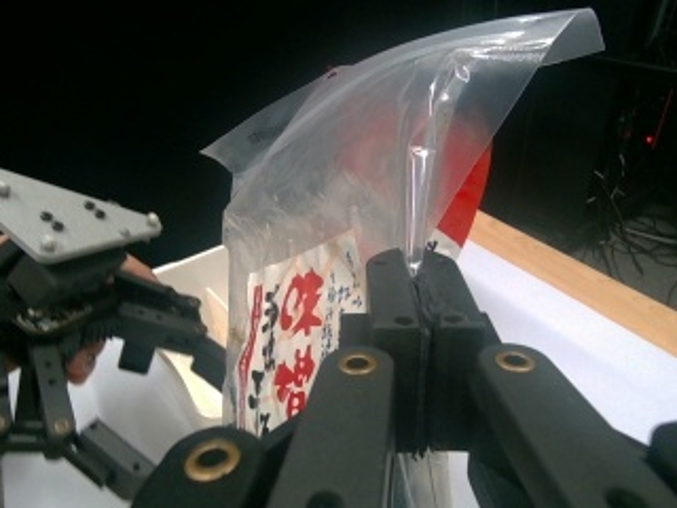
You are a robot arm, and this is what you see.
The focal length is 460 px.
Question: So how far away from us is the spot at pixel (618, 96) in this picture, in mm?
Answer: 1555 millimetres

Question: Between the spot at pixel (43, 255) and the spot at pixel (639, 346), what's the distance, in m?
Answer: 0.466 metres

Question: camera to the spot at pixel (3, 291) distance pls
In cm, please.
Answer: 22.0 centimetres

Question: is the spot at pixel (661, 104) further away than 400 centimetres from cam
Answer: Nope

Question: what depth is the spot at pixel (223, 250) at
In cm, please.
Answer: 41.8 centimetres

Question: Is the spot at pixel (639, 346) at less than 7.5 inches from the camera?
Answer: Nope

